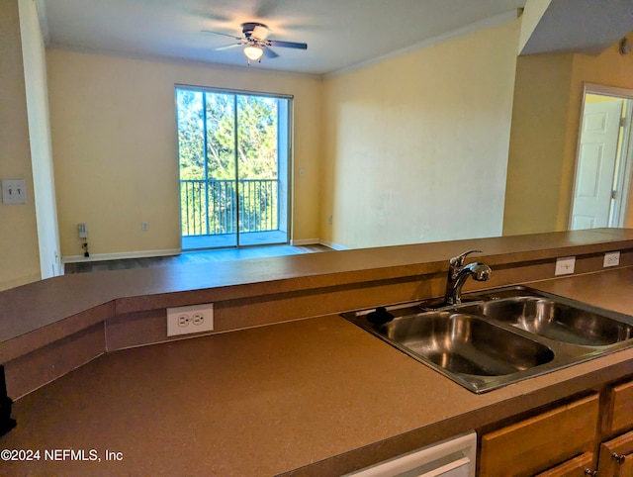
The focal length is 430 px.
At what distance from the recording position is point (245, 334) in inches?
49.8

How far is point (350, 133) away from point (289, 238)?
6.41 ft

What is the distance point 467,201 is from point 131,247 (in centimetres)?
431

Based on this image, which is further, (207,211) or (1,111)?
(207,211)

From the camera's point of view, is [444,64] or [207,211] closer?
[444,64]

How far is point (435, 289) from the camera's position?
1.65m

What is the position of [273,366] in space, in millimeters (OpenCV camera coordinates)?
(-109, 325, 1077)

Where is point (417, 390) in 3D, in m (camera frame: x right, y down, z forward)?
(0.23, 0.35, 0.98)

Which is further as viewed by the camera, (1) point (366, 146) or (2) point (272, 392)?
(1) point (366, 146)

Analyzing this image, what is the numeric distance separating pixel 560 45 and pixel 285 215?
440 cm

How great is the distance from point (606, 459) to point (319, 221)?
5.97m

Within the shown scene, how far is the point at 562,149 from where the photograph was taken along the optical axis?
3.89m

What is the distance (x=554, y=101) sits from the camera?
378 cm

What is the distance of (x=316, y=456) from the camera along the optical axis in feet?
2.44

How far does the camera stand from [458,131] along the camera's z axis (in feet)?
14.1

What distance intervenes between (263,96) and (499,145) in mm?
3731

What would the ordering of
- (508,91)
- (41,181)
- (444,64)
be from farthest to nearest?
1. (444,64)
2. (508,91)
3. (41,181)

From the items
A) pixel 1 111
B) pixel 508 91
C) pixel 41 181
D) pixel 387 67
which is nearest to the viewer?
pixel 1 111

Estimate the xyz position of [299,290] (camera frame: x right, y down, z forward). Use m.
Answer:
(-0.06, 0.17, 1.37)

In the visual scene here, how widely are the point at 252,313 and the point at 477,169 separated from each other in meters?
3.43

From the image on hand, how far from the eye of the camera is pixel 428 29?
13.7ft

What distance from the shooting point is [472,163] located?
417 centimetres

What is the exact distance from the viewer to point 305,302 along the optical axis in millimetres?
1399
